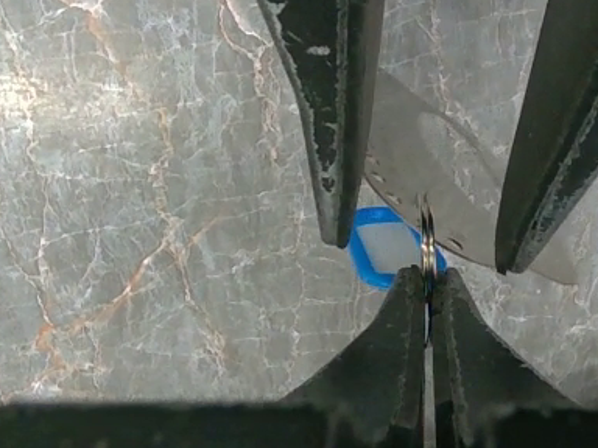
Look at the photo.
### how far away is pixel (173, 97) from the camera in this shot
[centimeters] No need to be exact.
Approximately 32 centimeters

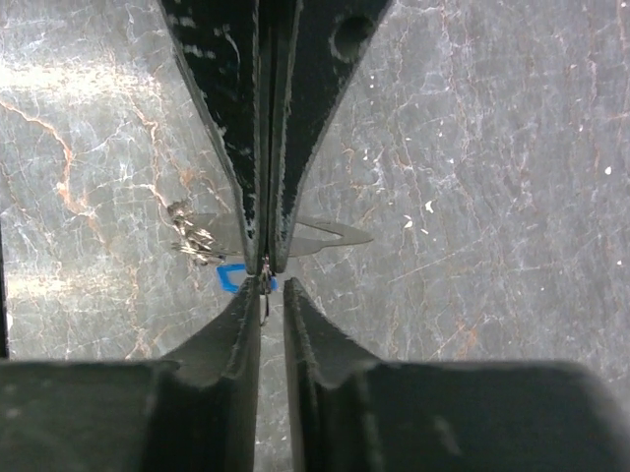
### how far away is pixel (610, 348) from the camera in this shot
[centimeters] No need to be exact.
Approximately 48 centimeters

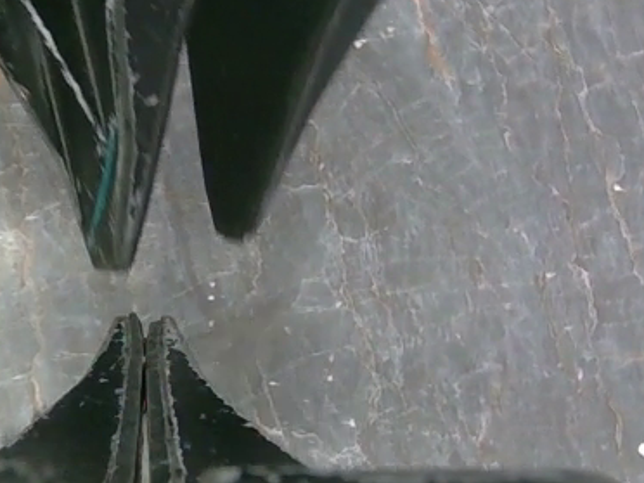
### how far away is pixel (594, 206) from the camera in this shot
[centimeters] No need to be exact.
Approximately 51 centimeters

